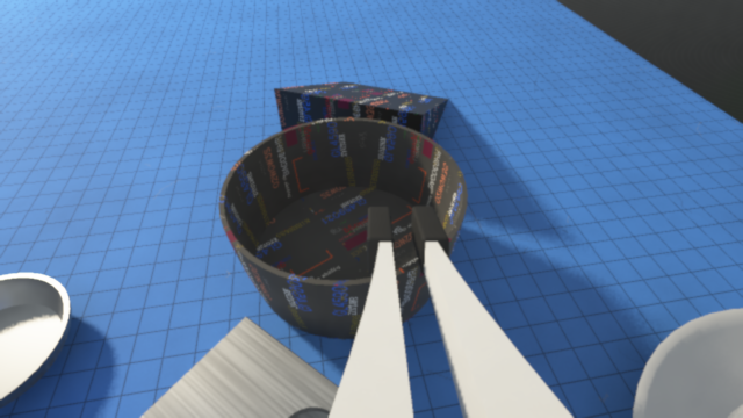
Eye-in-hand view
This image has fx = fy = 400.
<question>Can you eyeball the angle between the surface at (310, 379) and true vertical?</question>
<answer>90°</answer>
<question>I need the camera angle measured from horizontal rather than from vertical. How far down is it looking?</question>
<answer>45°</answer>
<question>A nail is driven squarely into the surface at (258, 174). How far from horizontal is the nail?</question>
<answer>5°</answer>
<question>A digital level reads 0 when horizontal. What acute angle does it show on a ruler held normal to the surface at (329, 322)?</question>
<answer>8°</answer>
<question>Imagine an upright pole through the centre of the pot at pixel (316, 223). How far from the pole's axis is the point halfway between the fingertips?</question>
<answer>39 millimeters</answer>
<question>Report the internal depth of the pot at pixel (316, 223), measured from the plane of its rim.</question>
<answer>43 millimeters</answer>
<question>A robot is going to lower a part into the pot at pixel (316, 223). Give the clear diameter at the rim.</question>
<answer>102 millimeters</answer>
